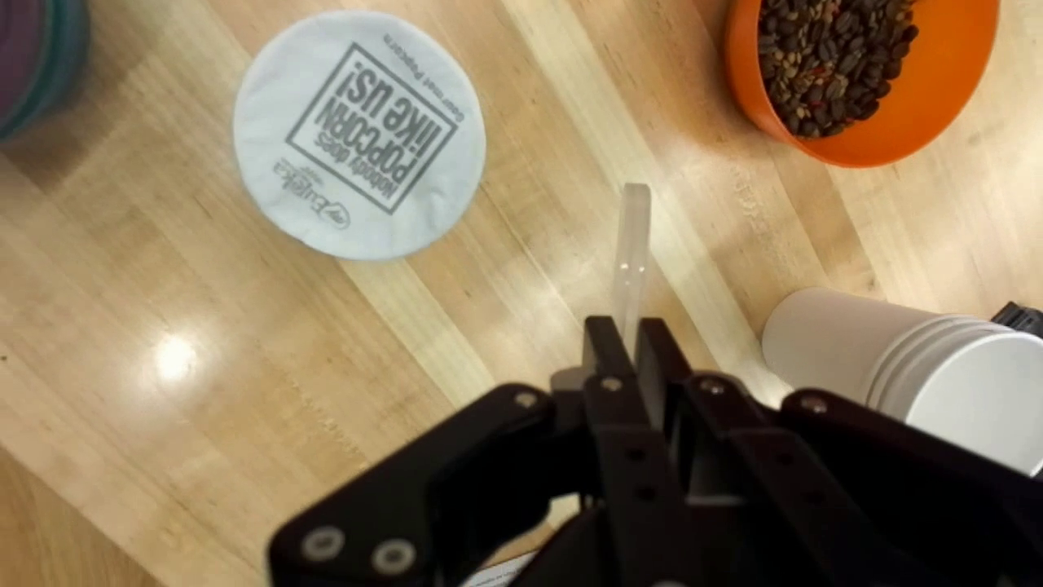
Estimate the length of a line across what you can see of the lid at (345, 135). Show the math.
Actual size ≈ 7.5 cm
Edge pixels: (234, 135), (484, 135)
Size in pixels = 484 − 234 = 250 px
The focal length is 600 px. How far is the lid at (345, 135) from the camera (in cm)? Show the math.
Distance = focal length × actual size / size in pixels = 600 × 7.5 / 250 = 18.0 cm
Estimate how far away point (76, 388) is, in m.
0.277
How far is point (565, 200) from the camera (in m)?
0.298
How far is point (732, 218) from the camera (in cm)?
31.8
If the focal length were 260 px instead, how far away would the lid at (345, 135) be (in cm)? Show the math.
Distance = focal length × actual size / size in pixels = 260 × 7.5 / 250 = 7.8 cm
